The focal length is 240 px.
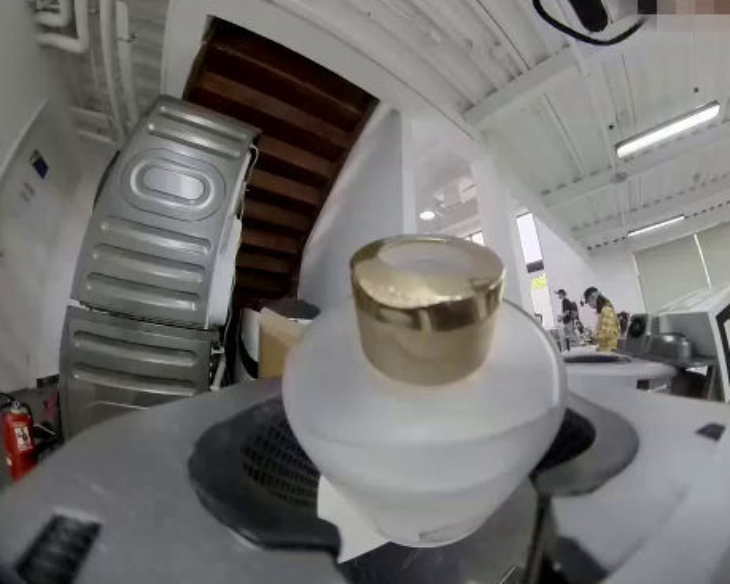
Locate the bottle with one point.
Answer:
[427,404]

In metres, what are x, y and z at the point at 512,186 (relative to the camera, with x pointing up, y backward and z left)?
(1.038, -1.948, -1.472)

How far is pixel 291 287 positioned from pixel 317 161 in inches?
57.34

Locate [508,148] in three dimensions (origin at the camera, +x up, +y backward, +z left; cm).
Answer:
(142.5, -183.5, -140.4)

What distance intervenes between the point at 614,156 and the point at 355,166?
2.70 m

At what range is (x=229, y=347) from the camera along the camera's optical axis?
166.0 cm

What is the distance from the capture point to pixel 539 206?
2419mm

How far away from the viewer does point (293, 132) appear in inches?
62.43

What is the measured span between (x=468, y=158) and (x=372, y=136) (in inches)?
35.44

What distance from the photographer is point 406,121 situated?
1.43 metres

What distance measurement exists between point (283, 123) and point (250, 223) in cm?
100.7

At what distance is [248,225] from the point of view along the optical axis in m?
2.19

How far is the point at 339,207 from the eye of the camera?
2.08 meters

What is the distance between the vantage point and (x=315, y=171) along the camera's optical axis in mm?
1815

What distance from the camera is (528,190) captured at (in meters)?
2.24

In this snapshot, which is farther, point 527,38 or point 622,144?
point 622,144

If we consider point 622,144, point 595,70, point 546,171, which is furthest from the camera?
point 546,171
